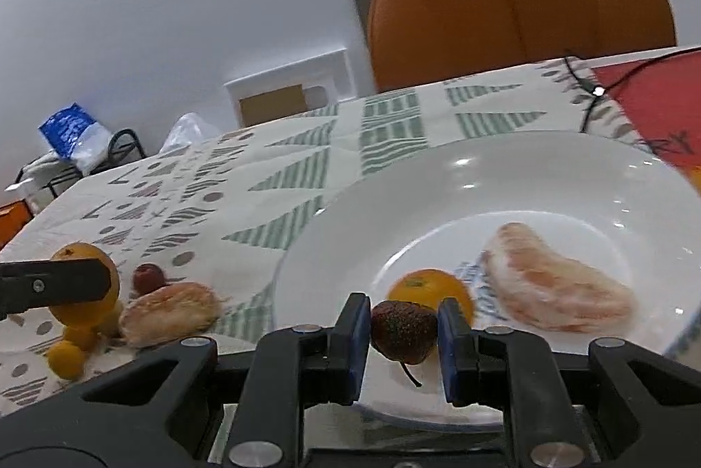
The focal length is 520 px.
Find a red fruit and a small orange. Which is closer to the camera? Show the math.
Red fruit: pixel (150, 277), depth: about 31.9 cm
Small orange: pixel (421, 287), depth: about 21.1 cm
Compare the depths: 21.1 < 31.9
Answer: small orange
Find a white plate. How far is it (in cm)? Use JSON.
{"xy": [605, 202], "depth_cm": 25.9}
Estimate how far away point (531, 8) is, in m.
0.771
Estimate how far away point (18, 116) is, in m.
1.838
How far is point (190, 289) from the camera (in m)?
0.290
